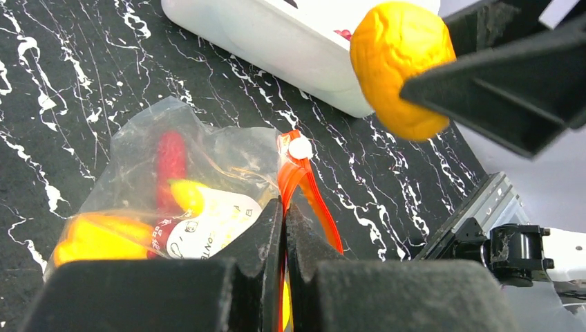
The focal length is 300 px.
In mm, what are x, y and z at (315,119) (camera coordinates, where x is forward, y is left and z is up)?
(498, -46, 82)

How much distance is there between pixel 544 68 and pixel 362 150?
1.263 ft

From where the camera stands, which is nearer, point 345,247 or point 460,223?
point 345,247

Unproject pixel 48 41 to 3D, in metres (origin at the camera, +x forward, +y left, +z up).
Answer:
(0.350, 0.284, 0.152)

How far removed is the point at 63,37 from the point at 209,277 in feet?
1.486

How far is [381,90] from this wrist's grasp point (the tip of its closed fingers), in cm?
9.1

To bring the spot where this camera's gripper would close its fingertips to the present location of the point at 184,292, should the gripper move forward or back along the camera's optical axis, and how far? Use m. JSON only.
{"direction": "back", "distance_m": 0.118}

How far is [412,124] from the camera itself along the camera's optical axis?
0.183 m

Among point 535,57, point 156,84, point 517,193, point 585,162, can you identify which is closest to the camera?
point 535,57

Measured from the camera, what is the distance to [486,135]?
0.548ft

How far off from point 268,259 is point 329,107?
0.467 m

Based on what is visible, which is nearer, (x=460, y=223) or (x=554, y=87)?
(x=554, y=87)

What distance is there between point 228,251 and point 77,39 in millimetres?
414

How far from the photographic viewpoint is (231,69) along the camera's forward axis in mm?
454

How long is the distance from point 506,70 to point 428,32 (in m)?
0.044

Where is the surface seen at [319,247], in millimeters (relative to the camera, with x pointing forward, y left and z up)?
(86, -9, -23)

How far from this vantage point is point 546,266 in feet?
1.327

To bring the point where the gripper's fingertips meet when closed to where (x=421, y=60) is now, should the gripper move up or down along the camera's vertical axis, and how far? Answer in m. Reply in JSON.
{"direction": "up", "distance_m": 0.078}

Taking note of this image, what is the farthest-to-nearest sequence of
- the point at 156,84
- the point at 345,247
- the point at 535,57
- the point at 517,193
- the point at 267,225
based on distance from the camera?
the point at 517,193 > the point at 345,247 > the point at 156,84 > the point at 535,57 > the point at 267,225

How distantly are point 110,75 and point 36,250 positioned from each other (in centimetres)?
21.4

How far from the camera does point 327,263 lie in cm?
3.4

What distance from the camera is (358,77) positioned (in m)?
0.188

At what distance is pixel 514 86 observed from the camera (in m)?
0.150

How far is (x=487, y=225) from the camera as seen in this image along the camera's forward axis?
2.044 feet

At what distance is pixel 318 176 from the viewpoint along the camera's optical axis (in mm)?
467

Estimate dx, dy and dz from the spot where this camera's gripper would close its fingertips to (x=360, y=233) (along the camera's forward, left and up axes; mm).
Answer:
(322, -117, -83)

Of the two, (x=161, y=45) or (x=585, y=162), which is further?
(x=585, y=162)
